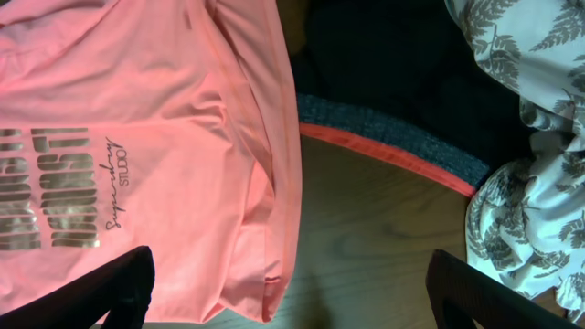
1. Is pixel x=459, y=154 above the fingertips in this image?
Yes.
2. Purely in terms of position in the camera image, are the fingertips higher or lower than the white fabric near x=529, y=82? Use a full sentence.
In the camera image, the fingertips appear lower than the white fabric near x=529, y=82.
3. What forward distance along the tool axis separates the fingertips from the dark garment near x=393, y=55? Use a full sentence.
The remaining forward travel before the fingers are even with the dark garment near x=393, y=55 is 28.8 centimeters.
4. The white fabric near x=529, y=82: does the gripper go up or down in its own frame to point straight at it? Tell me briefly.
The gripper should go up.
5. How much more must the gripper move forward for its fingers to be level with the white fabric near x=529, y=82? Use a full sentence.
The remaining forward travel before the fingers are even with the white fabric near x=529, y=82 is 20.0 centimeters.
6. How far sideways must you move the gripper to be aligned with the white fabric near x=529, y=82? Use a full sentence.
To be in line with the white fabric near x=529, y=82, the fingertips should slide 21.5 centimeters right.
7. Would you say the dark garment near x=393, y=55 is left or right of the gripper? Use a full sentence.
Horizontally, the dark garment near x=393, y=55 is offset from the gripper to the right.
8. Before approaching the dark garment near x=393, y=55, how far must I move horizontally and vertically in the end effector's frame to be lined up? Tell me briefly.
The gripper should go 11.7 centimeters right and 4.3 centimeters up.
